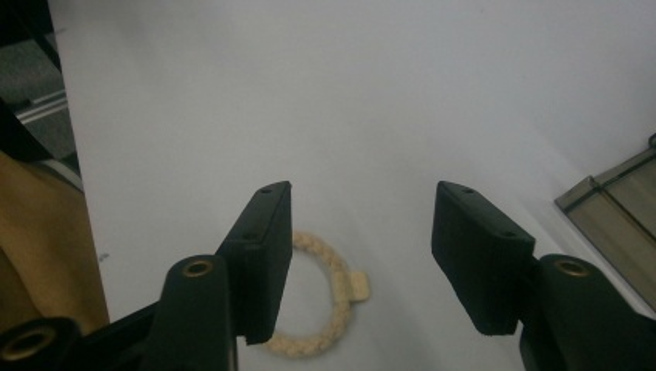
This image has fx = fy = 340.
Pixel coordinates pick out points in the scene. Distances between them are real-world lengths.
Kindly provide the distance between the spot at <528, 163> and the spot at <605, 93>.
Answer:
76 millimeters.
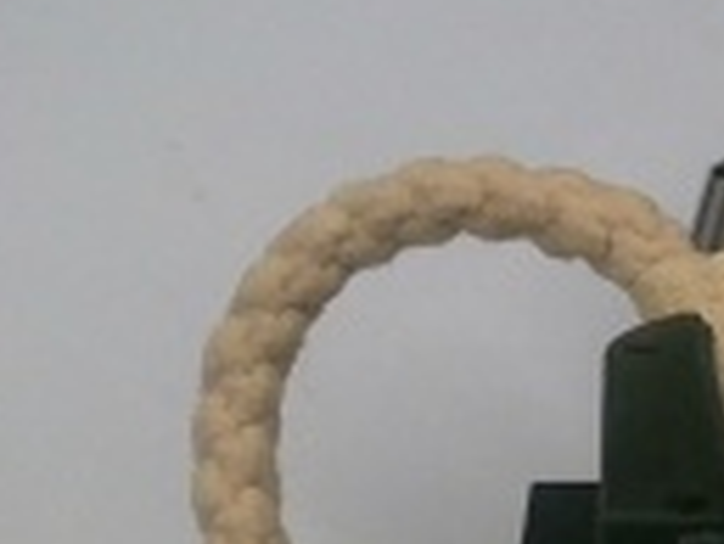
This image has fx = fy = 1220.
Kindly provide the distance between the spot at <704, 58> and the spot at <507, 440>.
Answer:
154 millimeters.
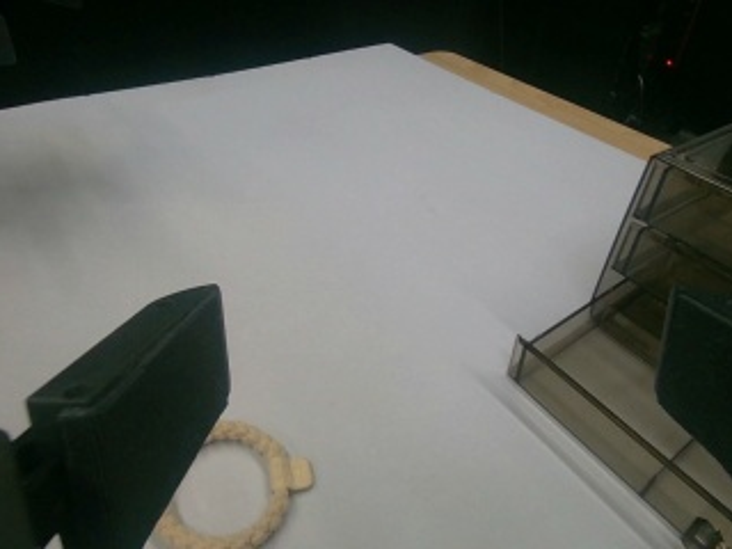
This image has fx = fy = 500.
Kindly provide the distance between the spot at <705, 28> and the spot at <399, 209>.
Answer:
2004 millimeters.
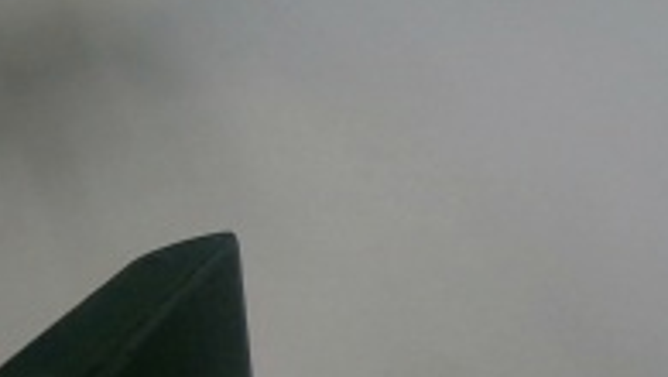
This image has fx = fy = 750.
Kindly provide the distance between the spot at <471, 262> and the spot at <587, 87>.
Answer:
103 millimeters.
